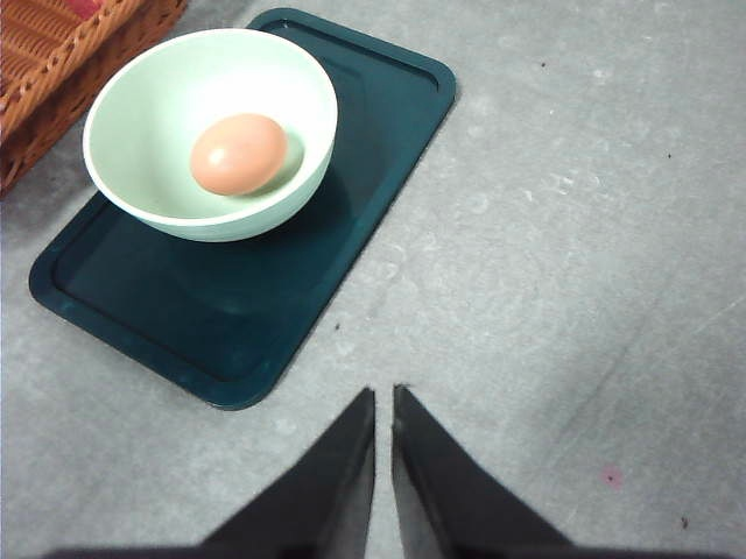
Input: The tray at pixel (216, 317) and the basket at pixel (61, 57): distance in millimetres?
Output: 175 mm
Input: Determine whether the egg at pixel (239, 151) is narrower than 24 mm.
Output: nope
